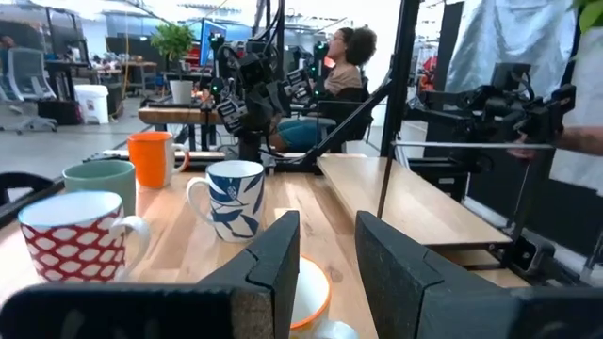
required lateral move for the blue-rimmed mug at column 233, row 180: left
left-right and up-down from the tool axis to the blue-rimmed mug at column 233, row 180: left by 106 mm, then down by 95 mm
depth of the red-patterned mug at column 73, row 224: 272 mm
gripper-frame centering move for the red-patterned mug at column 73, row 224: left by 218 mm, then down by 82 mm
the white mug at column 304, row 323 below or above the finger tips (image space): below
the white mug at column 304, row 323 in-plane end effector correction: left by 10 mm, then down by 91 mm
